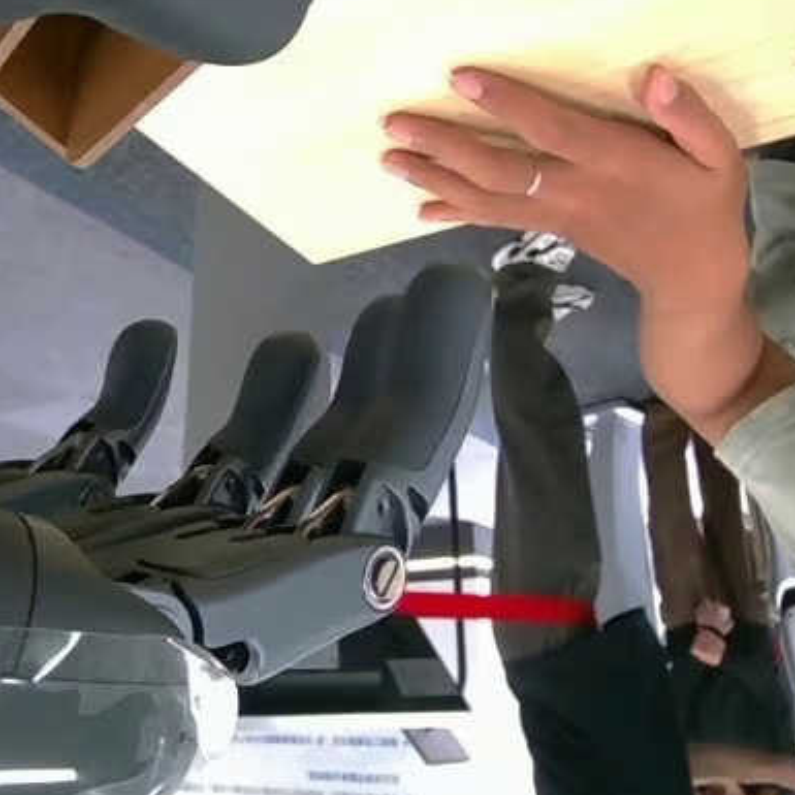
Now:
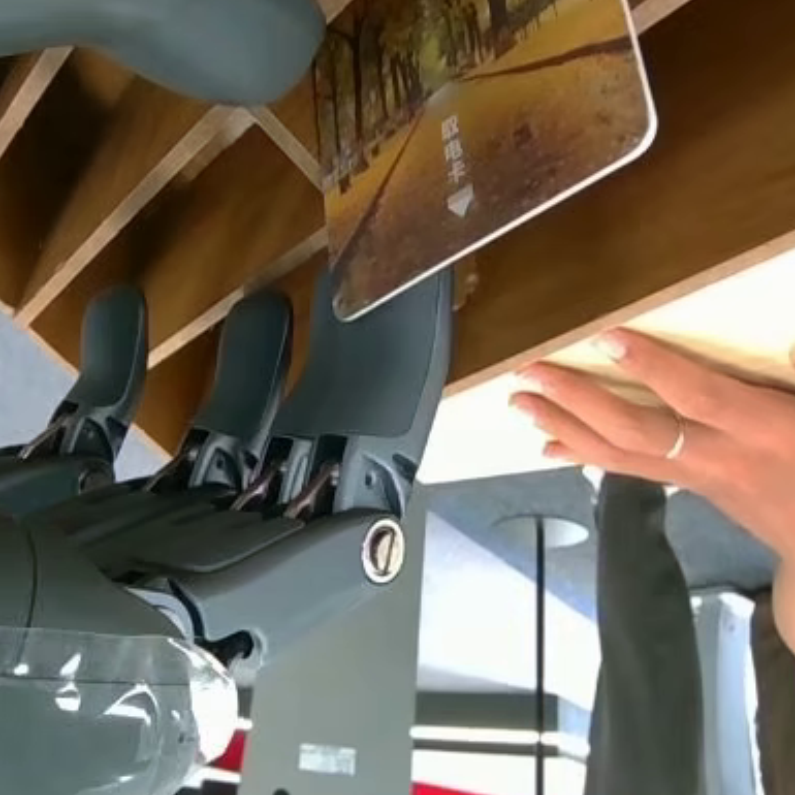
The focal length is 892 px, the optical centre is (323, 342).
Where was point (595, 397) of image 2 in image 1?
[460, 142]
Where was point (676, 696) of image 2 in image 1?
[573, 494]
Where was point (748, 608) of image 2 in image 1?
[638, 418]
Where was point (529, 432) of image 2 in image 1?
[404, 190]
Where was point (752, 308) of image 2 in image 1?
[593, 37]
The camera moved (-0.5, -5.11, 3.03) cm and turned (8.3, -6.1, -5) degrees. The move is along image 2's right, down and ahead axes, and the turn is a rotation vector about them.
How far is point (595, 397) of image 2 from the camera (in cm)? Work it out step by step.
Same point in image 1: (460, 142)
Lens distortion: small
With the camera's turn undone = (460, 142) rotated by (-8.3, 6.1, 5) degrees = (567, 288)
Parallax in y = 288 − 397 = -109 px
Pixels from centre = 288 − 342 = -54 px
Depth = (focal length × move down − pixels from centre × move ahead) ÷ parallax = (892 × (-5.11) − (-54) × 3.03) ÷ (-109) = (-4558.12 − (-163.62)) ÷ (-109) = -4394.5 ÷ (-109) = 40.3 cm
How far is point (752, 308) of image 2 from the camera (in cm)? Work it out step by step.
Same point in image 1: (593, 37)
Lens distortion: small
With the camera's turn undone = (593, 37) rotated by (-8.3, 6.1, 5) degrees = (709, 195)
Parallax in y = 195 − 308 = -113 px
Pixels from centre = 195 − 342 = -147 px
Depth = (focal length × move down − pixels from centre × move ahead) ÷ parallax = (892 × (-5.11) − (-147) × 3.03) ÷ (-113) = (-4558.12 − (-445.41)) ÷ (-113) = -4112.71 ÷ (-113) = 36.4 cm
